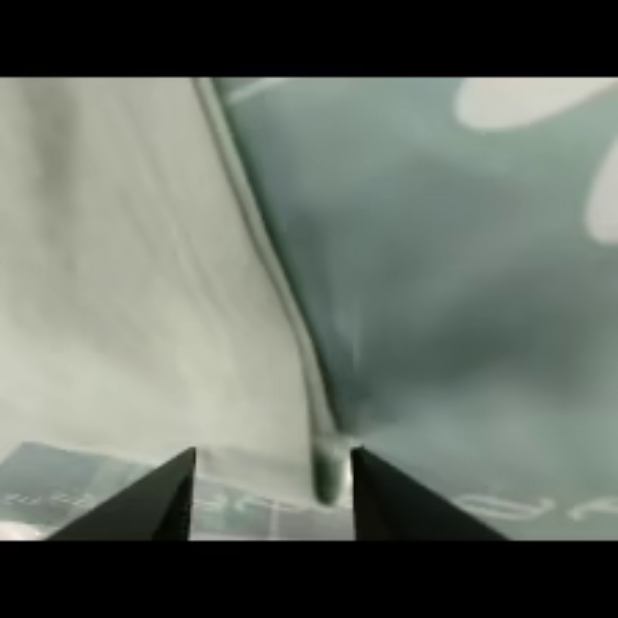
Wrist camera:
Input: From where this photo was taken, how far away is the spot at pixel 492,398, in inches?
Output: Around 7.6 in
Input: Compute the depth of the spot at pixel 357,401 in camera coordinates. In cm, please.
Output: Around 21.7 cm
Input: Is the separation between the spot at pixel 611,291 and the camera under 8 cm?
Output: No
